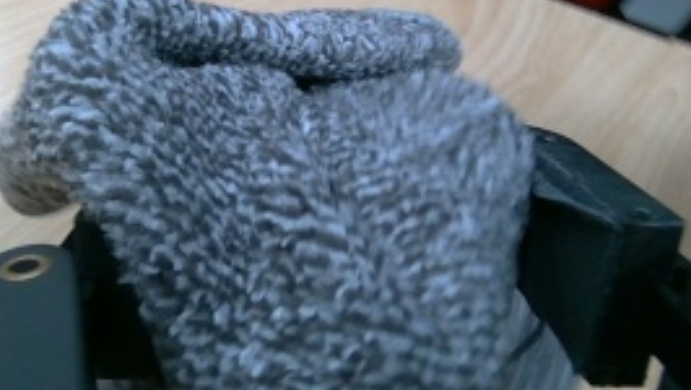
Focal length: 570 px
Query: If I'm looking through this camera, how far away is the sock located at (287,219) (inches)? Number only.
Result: 3.0
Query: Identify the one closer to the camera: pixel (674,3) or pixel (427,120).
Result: pixel (427,120)
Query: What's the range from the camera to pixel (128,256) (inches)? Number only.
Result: 2.8
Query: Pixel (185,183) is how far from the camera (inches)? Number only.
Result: 2.9
